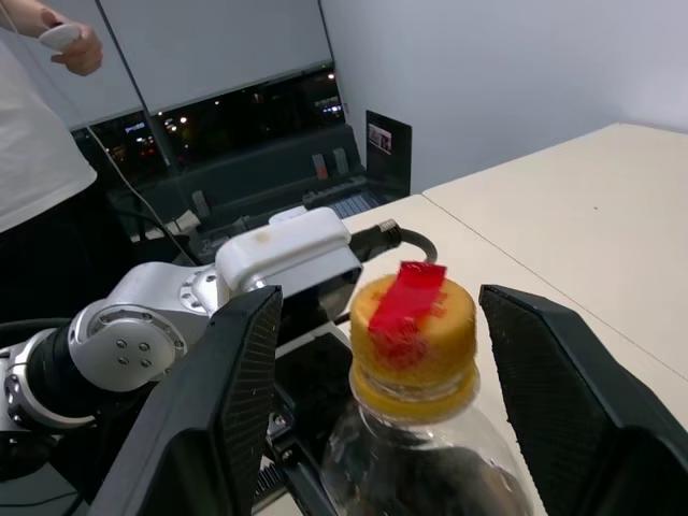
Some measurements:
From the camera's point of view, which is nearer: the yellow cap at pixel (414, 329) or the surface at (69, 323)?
the yellow cap at pixel (414, 329)

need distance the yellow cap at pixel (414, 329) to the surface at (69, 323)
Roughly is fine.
About 24 centimetres apart.

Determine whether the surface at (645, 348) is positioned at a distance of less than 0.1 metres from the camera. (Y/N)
N.

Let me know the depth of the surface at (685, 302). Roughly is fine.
Around 36 centimetres.

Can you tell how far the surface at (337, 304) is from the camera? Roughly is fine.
16 centimetres or so.

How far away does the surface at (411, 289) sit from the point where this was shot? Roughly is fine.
It's roughly 9 centimetres from the lens.

